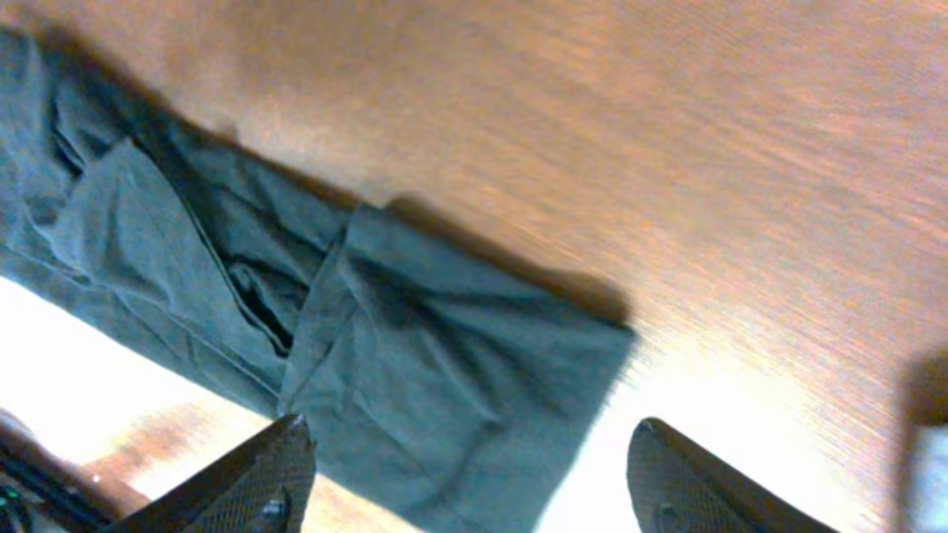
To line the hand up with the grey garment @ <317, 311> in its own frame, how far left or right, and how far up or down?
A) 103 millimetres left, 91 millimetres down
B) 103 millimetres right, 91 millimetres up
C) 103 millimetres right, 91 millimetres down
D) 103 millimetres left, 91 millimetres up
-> A)
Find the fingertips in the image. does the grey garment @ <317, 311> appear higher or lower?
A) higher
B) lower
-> A)
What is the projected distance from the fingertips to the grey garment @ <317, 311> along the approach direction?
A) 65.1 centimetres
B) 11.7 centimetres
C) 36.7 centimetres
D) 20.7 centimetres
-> D)
